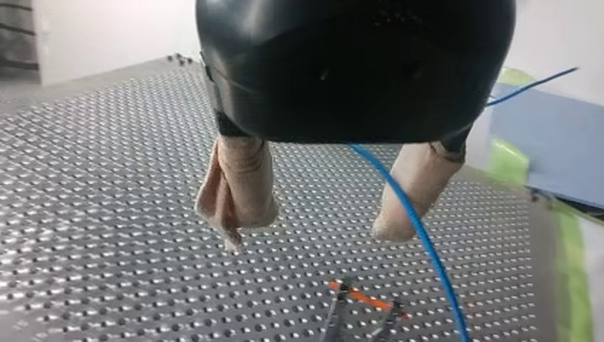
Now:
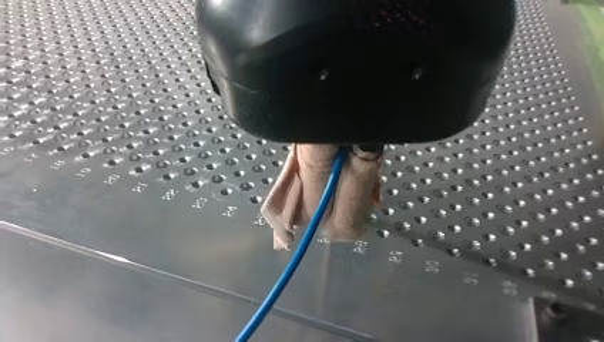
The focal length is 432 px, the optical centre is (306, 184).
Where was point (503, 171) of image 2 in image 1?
out of view
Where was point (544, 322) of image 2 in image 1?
out of view
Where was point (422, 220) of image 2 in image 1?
out of view
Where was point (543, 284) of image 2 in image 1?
out of view
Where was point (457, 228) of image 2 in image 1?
out of view
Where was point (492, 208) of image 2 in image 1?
out of view
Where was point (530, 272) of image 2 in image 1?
out of view
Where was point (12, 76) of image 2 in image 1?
[55, 240]
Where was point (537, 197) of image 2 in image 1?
out of view
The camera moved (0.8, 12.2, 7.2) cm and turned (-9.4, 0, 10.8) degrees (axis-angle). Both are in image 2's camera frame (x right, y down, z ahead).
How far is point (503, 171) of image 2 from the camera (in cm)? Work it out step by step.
In image 1: out of view, so can't triangulate
Depth by eye ≈ 30.9 cm
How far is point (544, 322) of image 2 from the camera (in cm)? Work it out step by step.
In image 1: out of view, so can't triangulate
Depth by eye ≈ 20.7 cm
